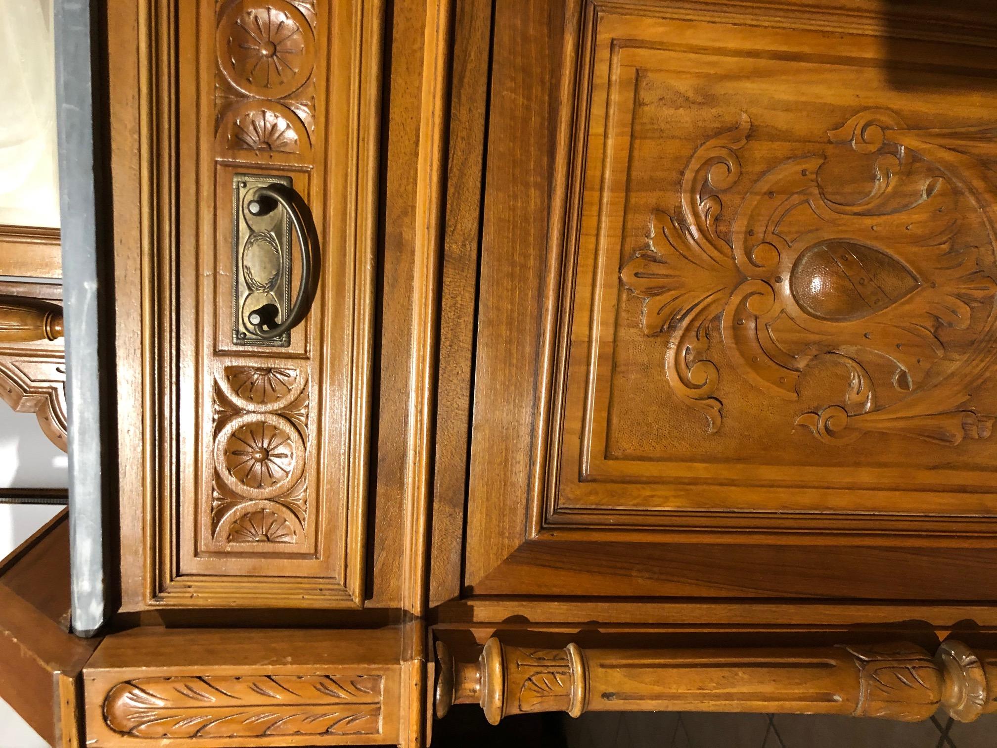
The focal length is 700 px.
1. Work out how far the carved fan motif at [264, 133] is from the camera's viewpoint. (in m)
0.413 m
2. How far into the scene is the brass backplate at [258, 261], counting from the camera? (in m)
0.418 m
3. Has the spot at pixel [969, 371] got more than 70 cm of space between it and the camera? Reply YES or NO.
NO
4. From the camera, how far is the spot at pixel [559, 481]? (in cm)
45.8 cm
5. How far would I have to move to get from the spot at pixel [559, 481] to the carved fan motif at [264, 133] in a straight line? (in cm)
28.1 cm
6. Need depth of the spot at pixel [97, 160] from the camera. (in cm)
39.7 cm
